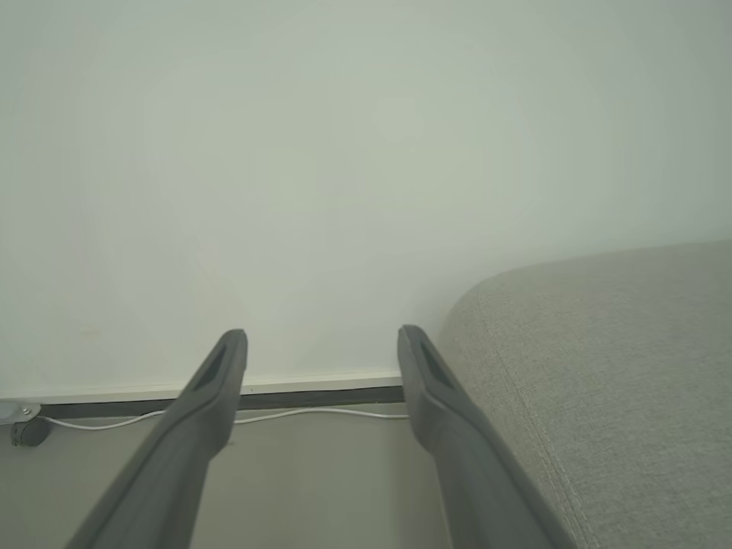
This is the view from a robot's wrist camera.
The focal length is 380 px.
The actual distance between the spot at (434, 415) and the spot at (303, 458) is close to 59.7 cm.
The depth of the spot at (434, 415) is 8.3 cm.
The spot at (96, 329) has a depth from the camera of 59.5 cm.
From where the picture was taken, the spot at (366, 178) is about 49.3 cm away.
